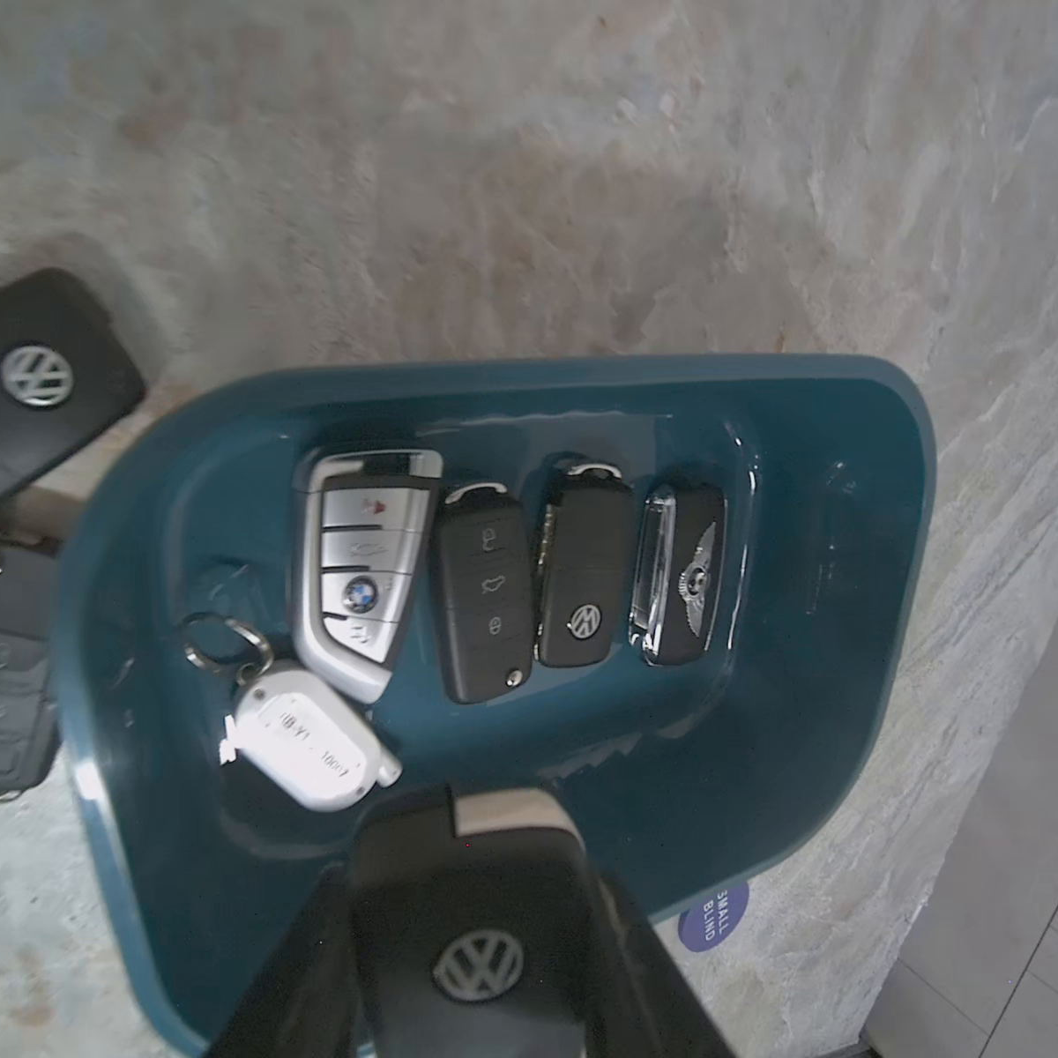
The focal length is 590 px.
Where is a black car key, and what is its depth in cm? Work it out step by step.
Location: (480, 560)
Edges: (475, 484), (492, 697)
Size in pixels = √((492 − 475)² + (697 − 484)²) = 214 px
Physical size ≈ 6.6 cm
Depth = focal length × physical size ÷ size in pixels = 590 × 6.6 ÷ 214 = 18.2 cm
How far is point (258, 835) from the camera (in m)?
0.188
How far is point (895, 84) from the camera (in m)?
0.211
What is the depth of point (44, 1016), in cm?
18.4
